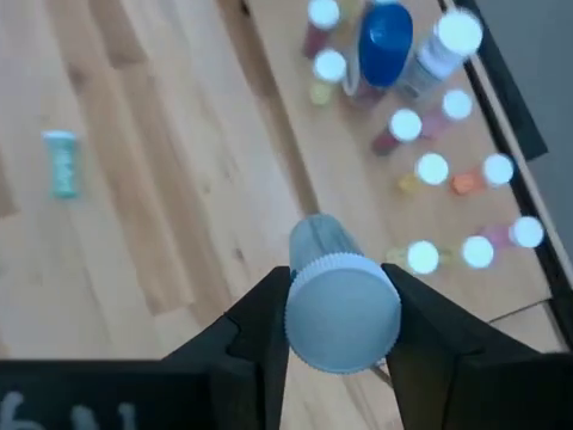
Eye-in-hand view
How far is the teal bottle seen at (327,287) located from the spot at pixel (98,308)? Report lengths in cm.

36.5 cm

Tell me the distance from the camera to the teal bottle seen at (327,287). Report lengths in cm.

8.4 cm

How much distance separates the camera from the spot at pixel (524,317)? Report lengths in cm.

41.9 cm

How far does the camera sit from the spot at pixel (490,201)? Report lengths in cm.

38.6 cm

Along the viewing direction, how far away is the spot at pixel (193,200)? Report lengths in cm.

40.6 cm

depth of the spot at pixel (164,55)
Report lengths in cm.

42.4 cm

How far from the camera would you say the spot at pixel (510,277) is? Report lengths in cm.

37.5 cm

